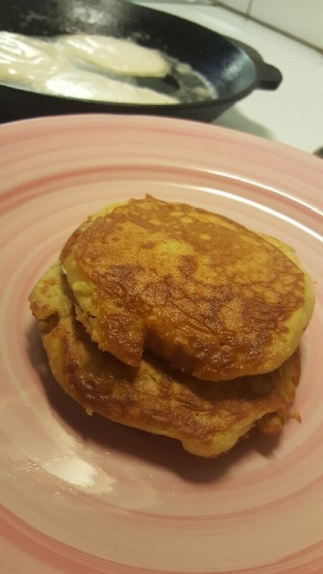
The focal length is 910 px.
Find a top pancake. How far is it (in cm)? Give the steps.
Pixel: (186, 289)
Edges: (61, 255), (307, 323)
Span in pixels = sqrt((307 - 61)^2 + (323 - 255)^2) = 255 px
True span: about 10.2 cm
Distance = focal length * true span / span in pixels = 910 * 10.2 / 255 = 36.4 cm
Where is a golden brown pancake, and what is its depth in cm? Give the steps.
Pixel: (158, 384)
Edges: (43, 338), (277, 430)
Span in pixels = sqrt((277 - 43)^2 + (430 - 338)^2) = 251 px
True span: about 9.8 cm
Distance = focal length * true span / span in pixels = 910 * 9.8 / 251 = 35.5 cm
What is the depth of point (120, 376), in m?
0.354
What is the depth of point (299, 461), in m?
0.358
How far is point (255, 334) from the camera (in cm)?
35.5
